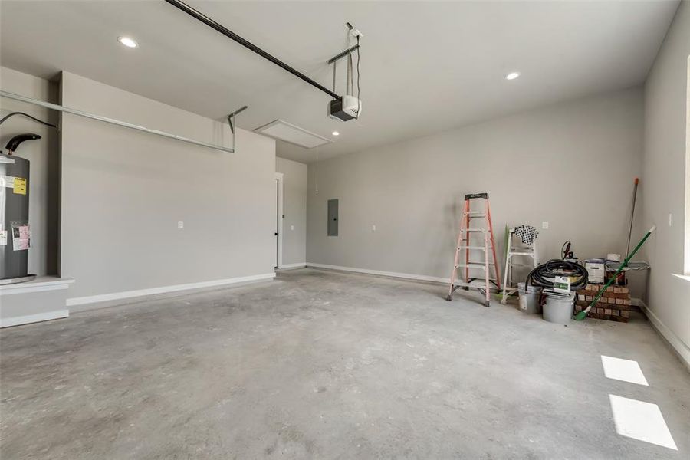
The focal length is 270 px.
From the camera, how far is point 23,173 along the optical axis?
3.16m

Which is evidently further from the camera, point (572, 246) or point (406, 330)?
point (572, 246)

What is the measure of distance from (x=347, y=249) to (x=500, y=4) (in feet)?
18.3

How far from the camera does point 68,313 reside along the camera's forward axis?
11.1 ft

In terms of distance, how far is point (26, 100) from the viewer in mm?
2828

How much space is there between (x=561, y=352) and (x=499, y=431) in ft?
4.95

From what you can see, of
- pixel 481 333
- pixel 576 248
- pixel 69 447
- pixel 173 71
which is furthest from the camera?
pixel 576 248

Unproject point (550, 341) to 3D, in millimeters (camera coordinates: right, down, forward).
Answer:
(2088, 1131, 2699)

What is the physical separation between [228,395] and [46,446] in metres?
0.86

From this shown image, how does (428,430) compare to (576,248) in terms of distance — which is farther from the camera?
(576,248)

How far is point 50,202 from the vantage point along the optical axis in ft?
11.9

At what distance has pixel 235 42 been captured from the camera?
9.64 feet

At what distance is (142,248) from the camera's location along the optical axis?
414 centimetres

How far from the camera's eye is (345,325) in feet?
10.3

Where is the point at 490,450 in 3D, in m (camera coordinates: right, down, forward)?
(0.73, 1.11, 1.35)

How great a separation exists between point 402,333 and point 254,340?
1543 mm

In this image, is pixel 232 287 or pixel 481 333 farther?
pixel 232 287

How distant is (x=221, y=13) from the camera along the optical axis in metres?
2.57

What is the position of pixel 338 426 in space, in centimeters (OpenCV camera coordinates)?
(-4, 111, 150)

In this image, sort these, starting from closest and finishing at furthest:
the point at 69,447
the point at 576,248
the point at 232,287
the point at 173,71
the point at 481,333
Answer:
the point at 69,447, the point at 481,333, the point at 173,71, the point at 576,248, the point at 232,287

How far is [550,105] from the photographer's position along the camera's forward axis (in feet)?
14.3

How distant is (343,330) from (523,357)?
171cm

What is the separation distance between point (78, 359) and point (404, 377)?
275cm
